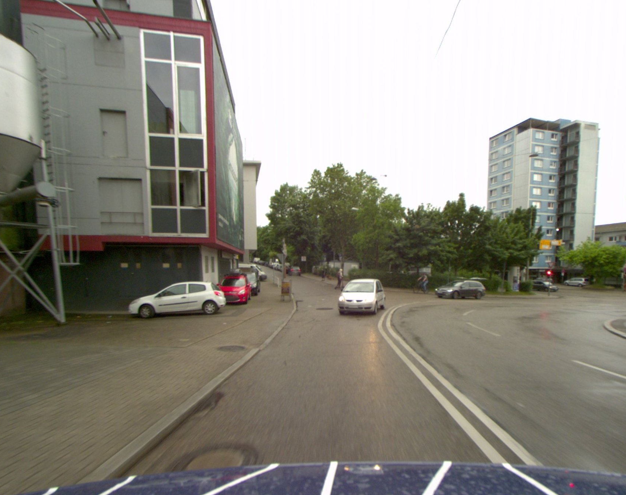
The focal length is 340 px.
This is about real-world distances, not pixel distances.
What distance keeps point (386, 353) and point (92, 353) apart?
6.87 m

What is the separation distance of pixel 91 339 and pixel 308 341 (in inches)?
263

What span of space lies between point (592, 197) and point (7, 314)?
8729 centimetres

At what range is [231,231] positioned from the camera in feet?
72.3

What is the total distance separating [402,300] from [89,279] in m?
17.2

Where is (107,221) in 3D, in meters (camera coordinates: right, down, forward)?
(-9.25, -1.08, 16.26)

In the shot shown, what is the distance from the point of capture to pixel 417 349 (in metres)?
7.40

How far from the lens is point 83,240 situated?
15.9m

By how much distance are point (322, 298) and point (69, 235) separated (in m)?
14.7

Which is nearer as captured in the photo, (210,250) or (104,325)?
(104,325)

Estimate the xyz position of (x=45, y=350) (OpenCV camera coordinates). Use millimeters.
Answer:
(-6638, 2607, 8591)

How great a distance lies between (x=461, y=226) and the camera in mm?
39035

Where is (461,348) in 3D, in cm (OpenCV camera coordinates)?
(350, 234, 739)

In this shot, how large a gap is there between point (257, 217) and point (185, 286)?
31.5 m

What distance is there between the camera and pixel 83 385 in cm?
524

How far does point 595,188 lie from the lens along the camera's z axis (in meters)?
66.4

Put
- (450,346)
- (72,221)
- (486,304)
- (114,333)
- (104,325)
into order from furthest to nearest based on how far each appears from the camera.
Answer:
(486,304) > (72,221) > (104,325) > (114,333) > (450,346)

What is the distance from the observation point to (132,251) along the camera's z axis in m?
17.1

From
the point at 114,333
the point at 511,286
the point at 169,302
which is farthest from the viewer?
the point at 511,286

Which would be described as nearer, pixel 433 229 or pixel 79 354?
pixel 79 354

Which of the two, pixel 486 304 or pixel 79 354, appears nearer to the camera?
pixel 79 354

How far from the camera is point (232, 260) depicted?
30662 mm

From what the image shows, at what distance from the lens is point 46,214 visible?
12.8 meters
